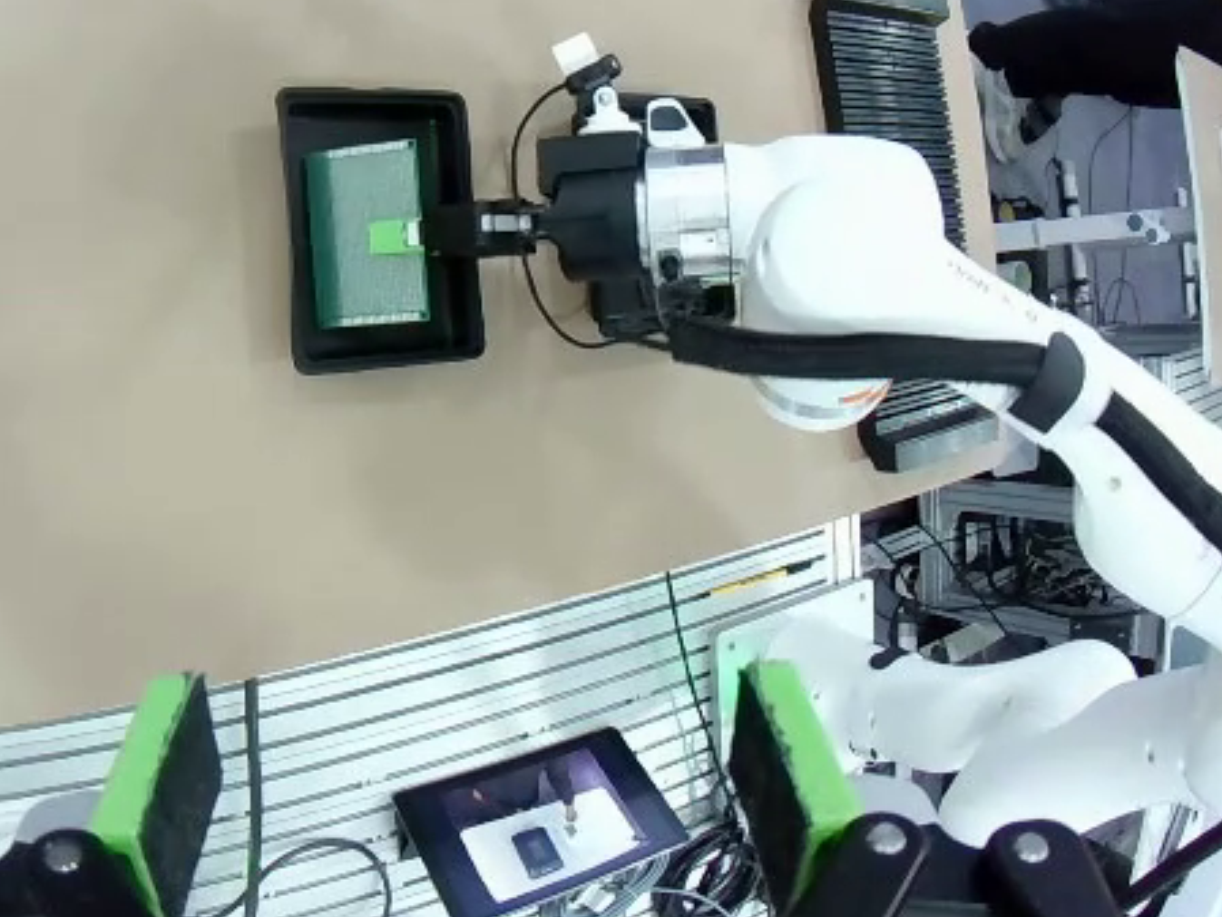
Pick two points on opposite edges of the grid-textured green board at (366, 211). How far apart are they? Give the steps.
Physical size ≈ 11.7 cm
Edges: (362, 145), (375, 322)
Size in pixels = √((375 - 362)² + (322 - 145)²) = 177 px
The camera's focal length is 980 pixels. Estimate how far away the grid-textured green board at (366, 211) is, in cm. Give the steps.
Distance = focal length × physical size / size in pixels = 980 × 11.7 / 177 = 64.8 cm
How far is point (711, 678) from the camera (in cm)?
100.1
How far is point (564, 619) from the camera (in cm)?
91.9
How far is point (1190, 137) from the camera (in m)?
1.335
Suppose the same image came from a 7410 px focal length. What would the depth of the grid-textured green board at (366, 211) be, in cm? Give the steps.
Distance = focal length × physical size / size in pixels = 7410 × 11.7 / 177 = 489.8 cm
